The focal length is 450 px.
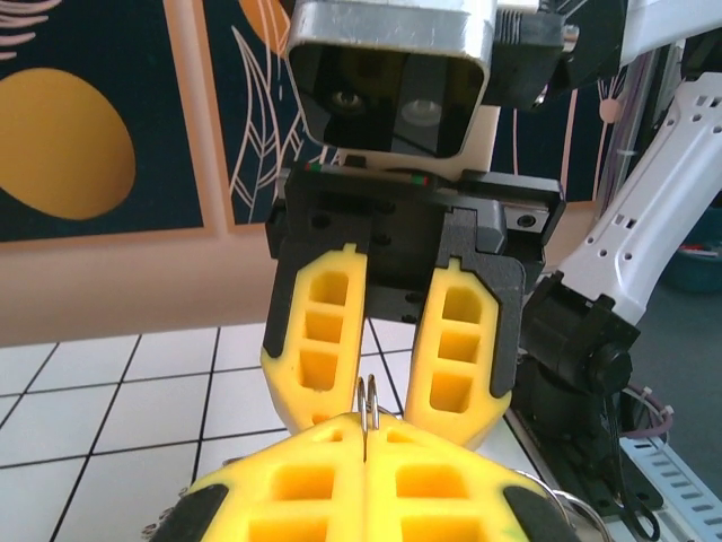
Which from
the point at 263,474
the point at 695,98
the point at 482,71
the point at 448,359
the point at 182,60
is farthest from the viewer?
the point at 182,60

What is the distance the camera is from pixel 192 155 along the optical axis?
0.573m

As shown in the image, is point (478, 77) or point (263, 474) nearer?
point (263, 474)

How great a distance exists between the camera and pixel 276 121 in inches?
22.52

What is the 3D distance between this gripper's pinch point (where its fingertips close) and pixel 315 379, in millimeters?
37

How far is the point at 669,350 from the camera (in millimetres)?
543

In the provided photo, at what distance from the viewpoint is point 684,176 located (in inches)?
12.43

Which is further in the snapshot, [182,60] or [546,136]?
[546,136]

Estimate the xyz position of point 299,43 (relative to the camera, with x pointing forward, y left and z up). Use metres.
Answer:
(0.089, 0.012, 0.046)

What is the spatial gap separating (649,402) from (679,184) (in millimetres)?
246

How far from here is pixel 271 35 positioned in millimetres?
525

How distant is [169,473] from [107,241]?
0.350 m

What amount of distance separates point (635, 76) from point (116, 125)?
69.1 cm

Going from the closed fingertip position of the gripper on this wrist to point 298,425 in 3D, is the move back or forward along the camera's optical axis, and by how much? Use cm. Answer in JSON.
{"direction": "forward", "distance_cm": 2.1}

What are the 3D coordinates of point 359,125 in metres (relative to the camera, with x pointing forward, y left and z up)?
(0.116, 0.000, 0.038)

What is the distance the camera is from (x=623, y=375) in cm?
35.3

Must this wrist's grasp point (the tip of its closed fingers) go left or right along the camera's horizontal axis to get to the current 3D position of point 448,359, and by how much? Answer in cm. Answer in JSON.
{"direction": "right", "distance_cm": 2.4}

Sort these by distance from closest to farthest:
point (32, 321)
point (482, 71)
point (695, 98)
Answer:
point (482, 71) → point (695, 98) → point (32, 321)

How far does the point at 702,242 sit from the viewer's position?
2.494 ft

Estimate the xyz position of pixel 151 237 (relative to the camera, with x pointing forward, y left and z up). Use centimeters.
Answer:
(61.0, 28.4, 4.9)

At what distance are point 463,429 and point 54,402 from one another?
1.673ft

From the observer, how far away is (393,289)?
0.168 metres

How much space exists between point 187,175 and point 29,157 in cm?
18.5

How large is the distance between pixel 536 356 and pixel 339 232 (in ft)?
0.991

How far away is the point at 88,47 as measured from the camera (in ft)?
1.646

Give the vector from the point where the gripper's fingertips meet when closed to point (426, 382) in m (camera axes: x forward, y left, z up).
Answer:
(0.024, -0.017, 0.006)

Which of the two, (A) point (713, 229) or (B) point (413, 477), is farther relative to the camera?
(A) point (713, 229)
